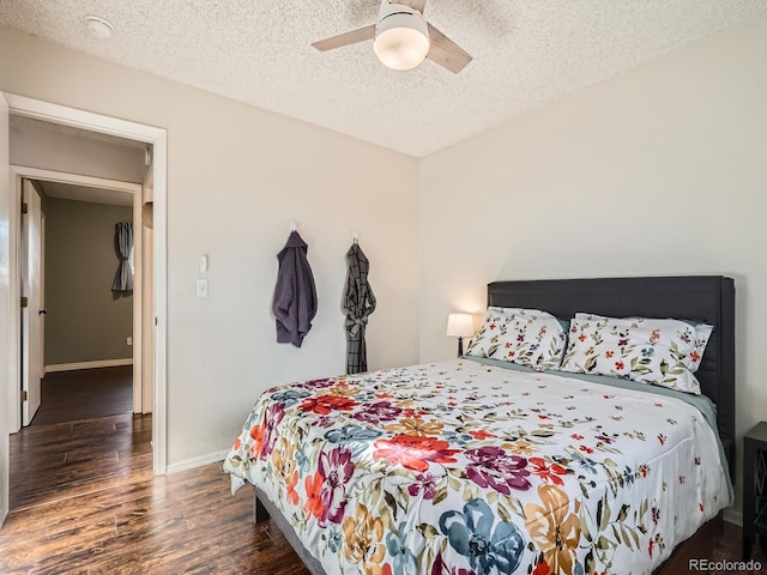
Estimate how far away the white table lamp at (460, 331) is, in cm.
336.5
